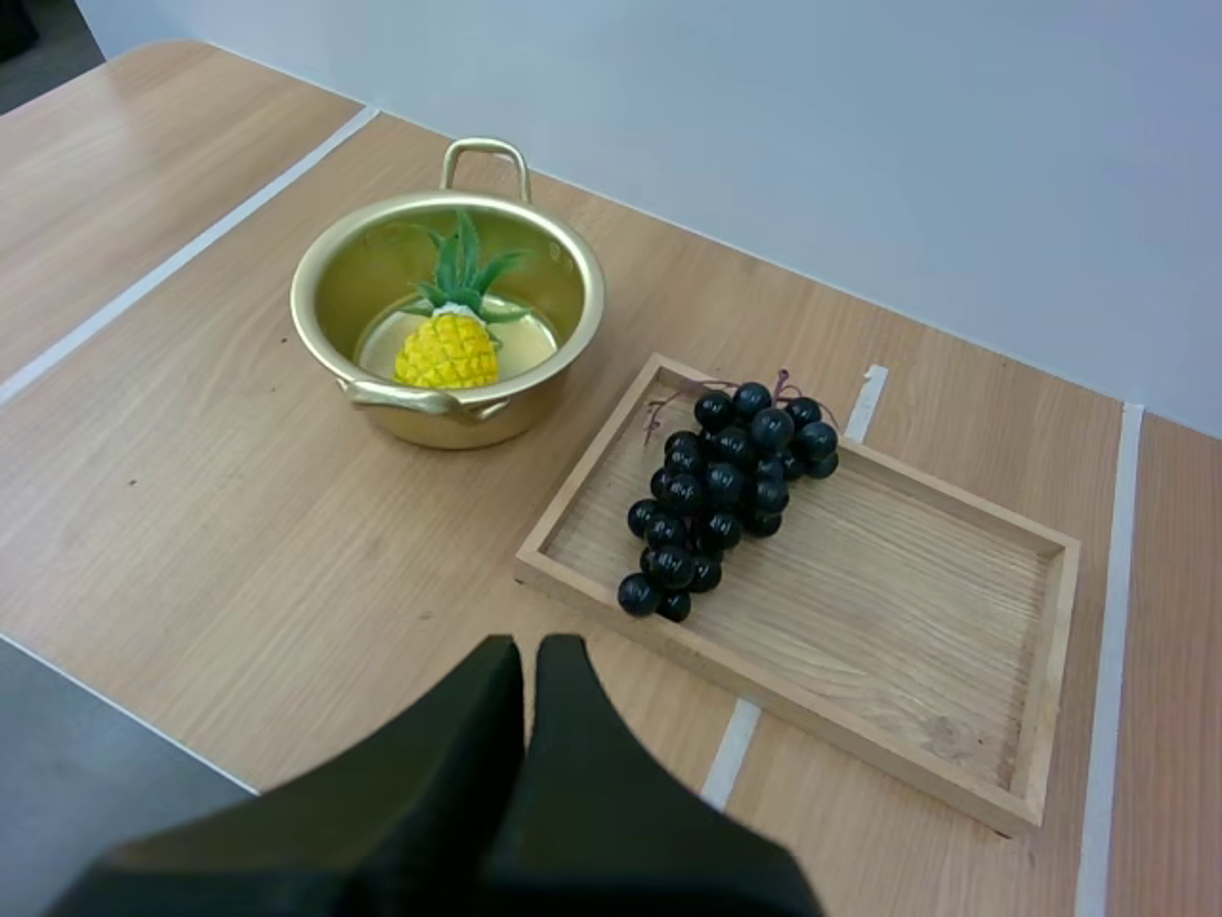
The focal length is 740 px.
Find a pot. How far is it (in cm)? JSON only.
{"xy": [367, 262], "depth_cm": 43.8}
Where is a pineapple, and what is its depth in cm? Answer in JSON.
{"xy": [447, 352], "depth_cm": 39.4}
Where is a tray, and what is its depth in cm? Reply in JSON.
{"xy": [898, 625], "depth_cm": 38.0}
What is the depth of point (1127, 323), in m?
0.458
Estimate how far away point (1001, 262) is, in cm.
46.6
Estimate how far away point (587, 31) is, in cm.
47.7
